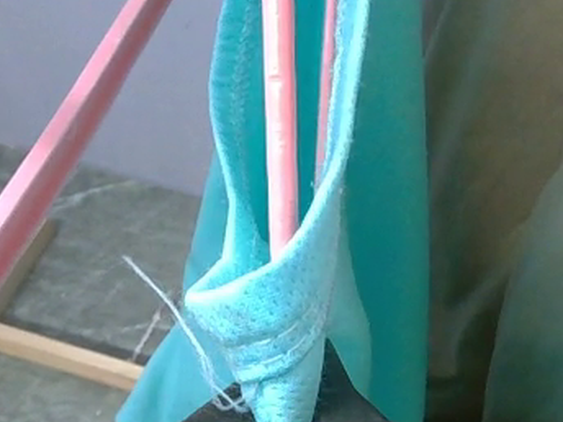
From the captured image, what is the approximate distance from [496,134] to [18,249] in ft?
0.90

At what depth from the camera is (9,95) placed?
700 millimetres

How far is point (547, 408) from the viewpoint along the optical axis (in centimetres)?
25.5

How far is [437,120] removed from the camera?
391 mm

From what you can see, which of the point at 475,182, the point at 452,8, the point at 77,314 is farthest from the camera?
the point at 77,314

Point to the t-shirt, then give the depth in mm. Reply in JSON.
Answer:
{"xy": [282, 326], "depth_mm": 87}

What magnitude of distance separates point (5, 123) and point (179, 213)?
8.81 inches

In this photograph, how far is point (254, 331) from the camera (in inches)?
3.38

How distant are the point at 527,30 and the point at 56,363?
0.46 m

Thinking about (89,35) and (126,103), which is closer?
(89,35)

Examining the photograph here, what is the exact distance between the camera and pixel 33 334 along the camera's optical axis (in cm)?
55.8

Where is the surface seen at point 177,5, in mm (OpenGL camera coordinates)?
(-81, 161, -531)

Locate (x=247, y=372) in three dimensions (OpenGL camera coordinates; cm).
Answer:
(-0.5, -2.2, -8.7)

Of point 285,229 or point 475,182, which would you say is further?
point 475,182

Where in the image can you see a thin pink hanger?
(279, 80)

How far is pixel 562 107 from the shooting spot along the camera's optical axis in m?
0.34

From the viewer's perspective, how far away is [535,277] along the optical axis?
0.948 feet

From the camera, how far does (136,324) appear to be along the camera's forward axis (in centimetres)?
61.0

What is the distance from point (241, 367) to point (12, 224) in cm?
12.0
